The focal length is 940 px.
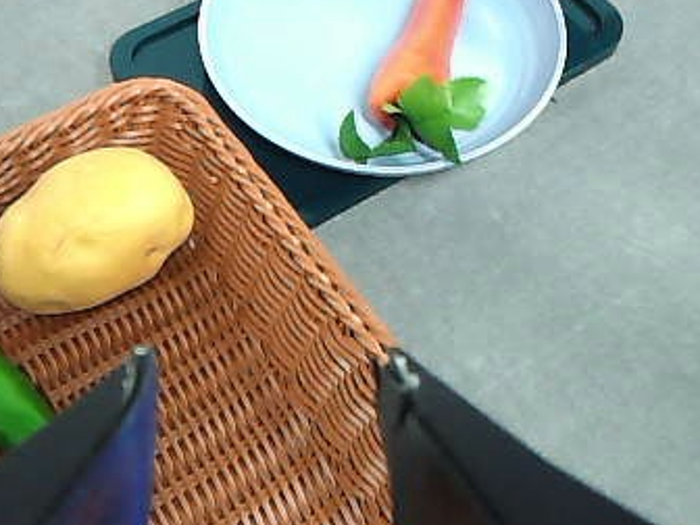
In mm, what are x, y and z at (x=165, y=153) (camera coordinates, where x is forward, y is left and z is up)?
(460, 91, 54)

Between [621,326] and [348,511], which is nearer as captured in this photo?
[348,511]

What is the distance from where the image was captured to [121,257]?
1.329 feet

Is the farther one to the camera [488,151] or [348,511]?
[488,151]

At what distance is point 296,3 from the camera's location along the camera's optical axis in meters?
0.556

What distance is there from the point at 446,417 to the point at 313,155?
1.210 ft

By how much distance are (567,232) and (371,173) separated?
10.9 cm

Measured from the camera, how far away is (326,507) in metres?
0.409

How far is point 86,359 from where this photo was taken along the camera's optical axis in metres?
0.430

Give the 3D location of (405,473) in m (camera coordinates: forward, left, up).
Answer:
(0.119, -0.007, -0.026)

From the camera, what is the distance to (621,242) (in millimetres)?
498

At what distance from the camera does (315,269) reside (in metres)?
0.404

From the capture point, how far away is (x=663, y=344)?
0.471m

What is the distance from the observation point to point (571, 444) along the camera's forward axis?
0.443 meters

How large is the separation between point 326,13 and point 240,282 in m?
0.197

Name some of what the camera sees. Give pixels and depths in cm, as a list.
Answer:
- carrot [421, 38]: 50.6 cm
- light blue plate [296, 21]: 55.0 cm
- dark tray [588, 21]: 56.8 cm
- wicker basket [278, 376]: 43.7 cm
- yellow-brown potato [90, 230]: 39.7 cm

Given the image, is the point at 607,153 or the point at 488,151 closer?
the point at 488,151

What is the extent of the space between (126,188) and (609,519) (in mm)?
345
